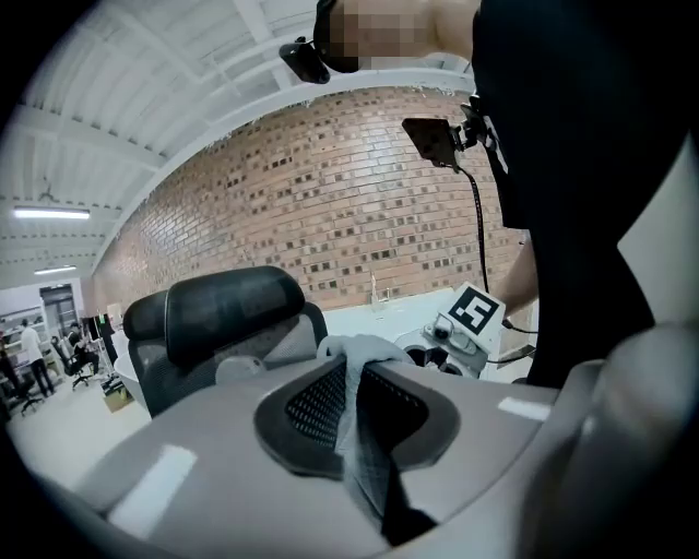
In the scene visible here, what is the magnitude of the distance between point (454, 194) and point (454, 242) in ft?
1.098

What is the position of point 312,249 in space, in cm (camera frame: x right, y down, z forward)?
(-22.9, -17.6, 104.2)

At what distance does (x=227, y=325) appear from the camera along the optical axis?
0.330m

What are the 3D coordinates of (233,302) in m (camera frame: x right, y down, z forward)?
(-0.280, 0.064, 0.352)

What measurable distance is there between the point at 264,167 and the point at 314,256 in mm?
769

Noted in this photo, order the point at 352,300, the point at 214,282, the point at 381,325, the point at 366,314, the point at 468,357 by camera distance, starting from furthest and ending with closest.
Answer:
the point at 352,300, the point at 366,314, the point at 381,325, the point at 214,282, the point at 468,357

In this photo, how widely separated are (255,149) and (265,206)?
0.529 meters

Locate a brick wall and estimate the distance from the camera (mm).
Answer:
(327, 201), 1003 mm

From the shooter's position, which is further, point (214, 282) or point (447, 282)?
point (447, 282)

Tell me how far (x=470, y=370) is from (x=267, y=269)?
50.4 centimetres

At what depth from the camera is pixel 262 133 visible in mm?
969

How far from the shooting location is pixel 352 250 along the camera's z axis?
1028 mm

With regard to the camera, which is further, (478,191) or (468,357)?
(478,191)

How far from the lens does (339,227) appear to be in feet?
3.337

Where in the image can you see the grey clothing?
[369, 353]

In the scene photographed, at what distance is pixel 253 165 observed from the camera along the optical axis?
3.281 feet

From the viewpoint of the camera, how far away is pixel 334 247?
103.2 centimetres

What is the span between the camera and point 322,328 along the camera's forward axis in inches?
21.86

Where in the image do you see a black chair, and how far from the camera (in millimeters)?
(213, 318), 300 millimeters

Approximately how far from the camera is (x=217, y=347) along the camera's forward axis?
12.32 inches
